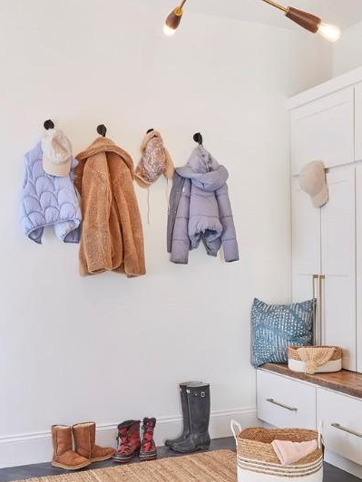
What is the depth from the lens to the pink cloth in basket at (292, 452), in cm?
303.1
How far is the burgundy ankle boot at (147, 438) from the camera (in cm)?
378.1
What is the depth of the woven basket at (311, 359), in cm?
379.7
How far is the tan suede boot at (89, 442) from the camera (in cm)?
364.1
